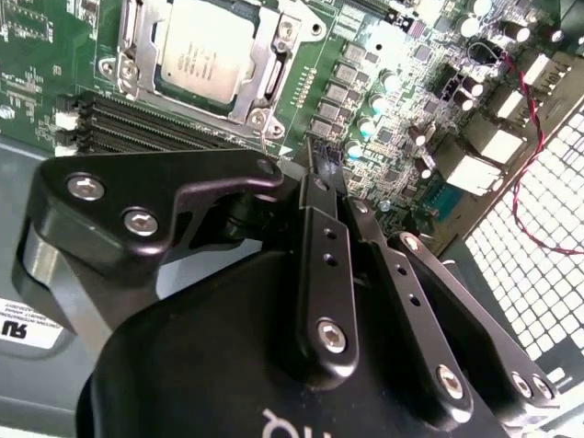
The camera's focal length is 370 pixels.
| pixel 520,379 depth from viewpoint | 9 cm |
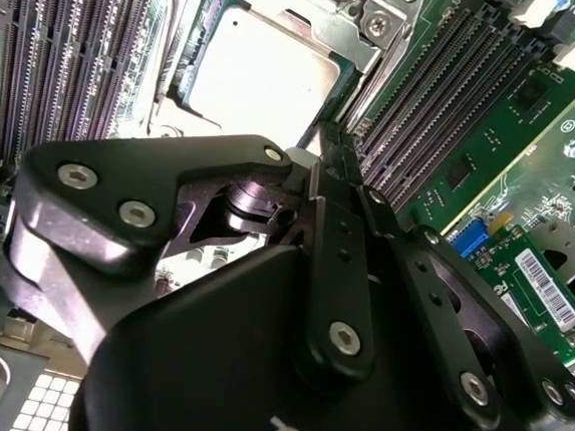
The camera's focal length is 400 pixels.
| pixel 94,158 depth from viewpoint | 8 cm |
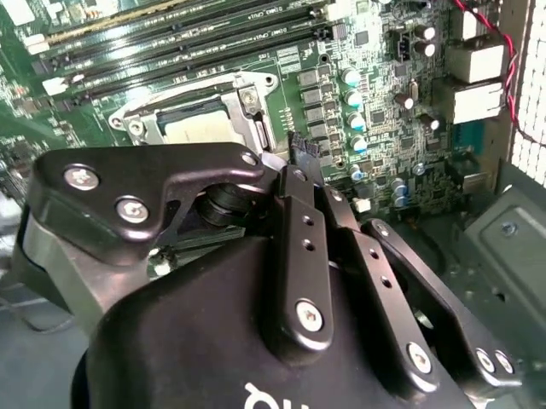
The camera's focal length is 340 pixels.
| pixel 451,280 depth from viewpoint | 19 cm |
